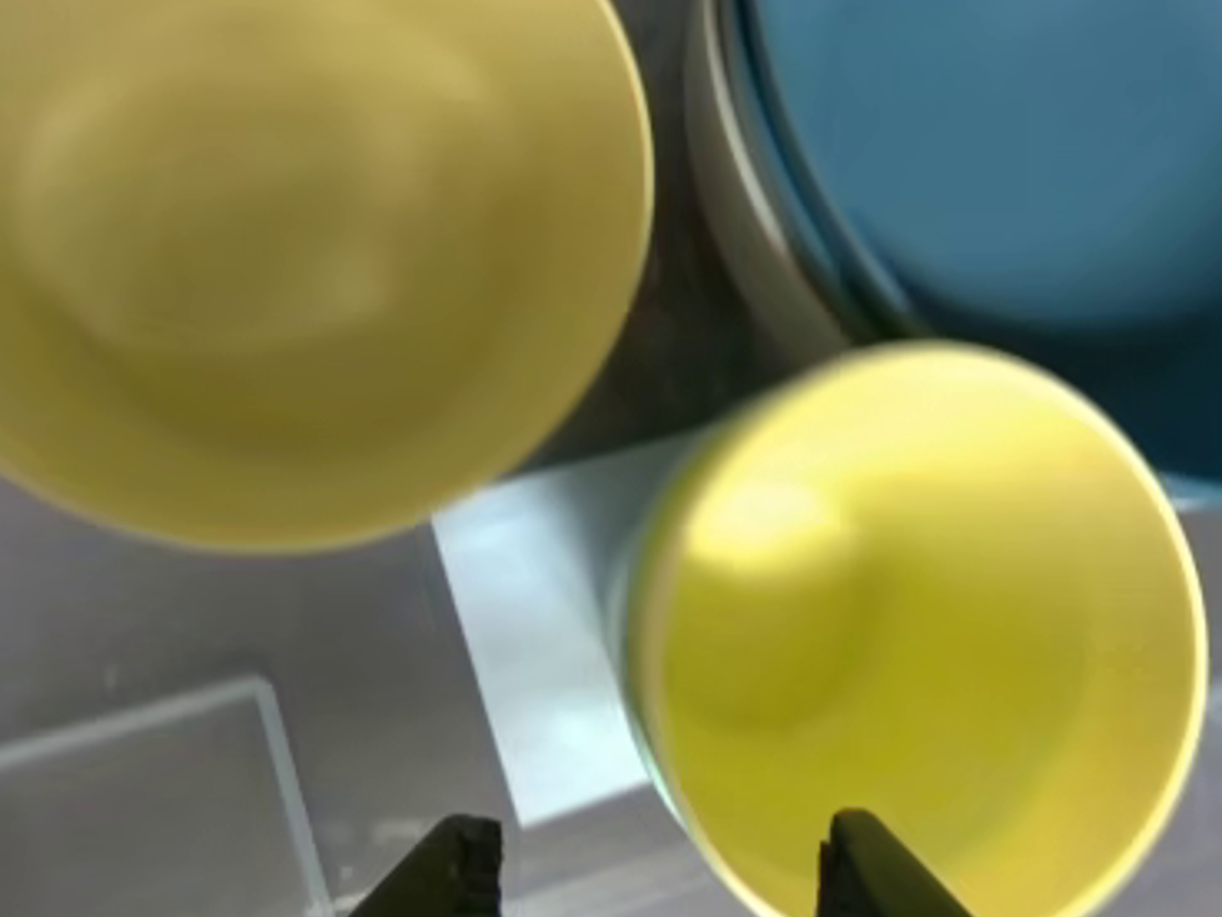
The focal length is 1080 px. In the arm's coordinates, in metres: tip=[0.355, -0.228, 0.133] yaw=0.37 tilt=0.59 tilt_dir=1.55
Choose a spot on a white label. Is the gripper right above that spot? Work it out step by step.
White label: pixel (532, 649)
Going straight down, the gripper lands at: (469, 697)
Error right in the picture ≈ 0.013 m
Error up in the picture ≈ 0.010 m
Picture right, in the arm's axes = (cos(yaw), sin(yaw)) = (cos(0.37), sin(0.37)) = (0.932, 0.362)
Picture up, in the arm's axes = (-sin(yaw), cos(yaw)) = (-0.362, 0.932)
Move = error right · picture right + error up · picture up = 0.013 · (0.932, 0.362) + 0.010 · (-0.362, 0.932) = (0.008, 0.014) m
Goal = tip + move = (0.355, -0.228) + (0.008, 0.014) = (0.363, -0.214) m
Distance to move = √(0.008² + 0.014²) = 0.016 m
Lined up (within 0.02 m)? 0.016 < 0.02, so yes
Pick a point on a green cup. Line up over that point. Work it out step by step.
Green cup: pixel (928, 652)
Going straight down, the gripper lands at: (469, 697)
Error right in the picture ≈ 0.076 m
Error up in the picture ≈ 0.012 m
Picture right, in the arm's axes = (cos(yaw), sin(yaw)) = (cos(0.37), sin(0.37)) = (0.932, 0.362)
Picture up, in the arm's axes = (-sin(yaw), cos(yaw)) = (-0.362, 0.932)
Move = error right · picture right + error up · picture up = 0.076 · (0.932, 0.362) + 0.012 · (-0.362, 0.932) = (0.066, 0.039) m
Goal = tip + move = (0.355, -0.228) + (0.066, 0.039) = (0.421, -0.189) m
Distance to move = √(0.066² + 0.039²) = 0.077 m
Lined up before the move (within 0.02 m)? 0.077 ≥ 0.02, so no
